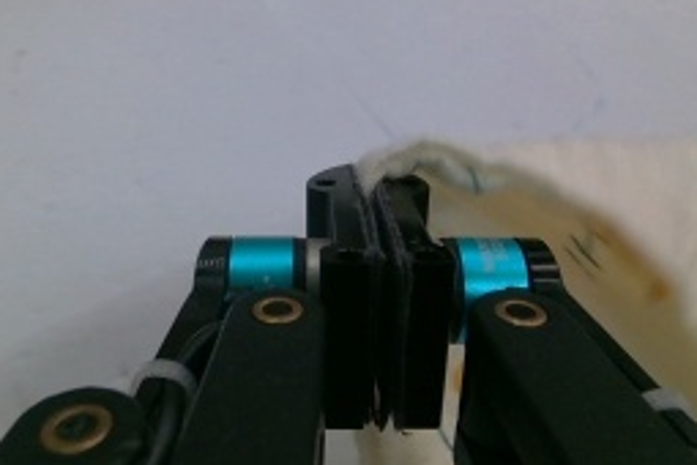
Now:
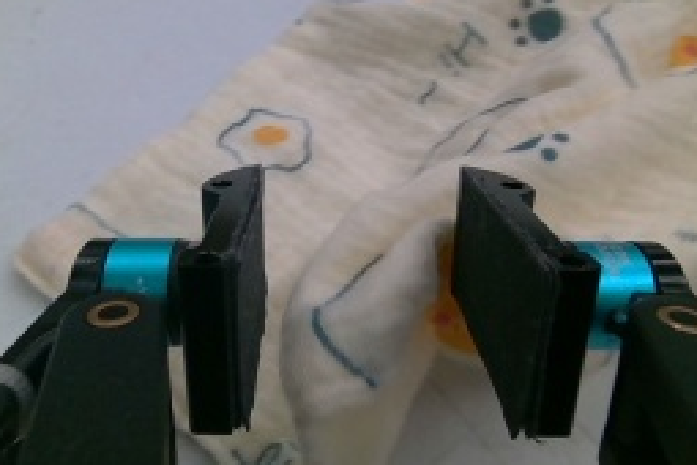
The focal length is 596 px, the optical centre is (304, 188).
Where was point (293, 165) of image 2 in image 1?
hidden
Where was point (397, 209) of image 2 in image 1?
hidden
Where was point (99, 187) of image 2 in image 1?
[97, 295]
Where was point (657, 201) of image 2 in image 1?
hidden
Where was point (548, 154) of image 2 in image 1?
hidden
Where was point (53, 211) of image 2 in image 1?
[46, 321]
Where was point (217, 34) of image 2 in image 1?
[220, 116]
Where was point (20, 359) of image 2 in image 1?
on the gripper
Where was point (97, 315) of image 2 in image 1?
on the gripper
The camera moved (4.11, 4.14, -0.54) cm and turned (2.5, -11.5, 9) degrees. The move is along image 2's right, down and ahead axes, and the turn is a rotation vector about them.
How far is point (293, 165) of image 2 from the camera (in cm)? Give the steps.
Same point in image 1: hidden, so can't triangulate
Depth ≈ 17.0 cm
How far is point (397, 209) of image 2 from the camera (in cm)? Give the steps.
Same point in image 1: hidden, so can't triangulate
Depth ≈ 11.2 cm
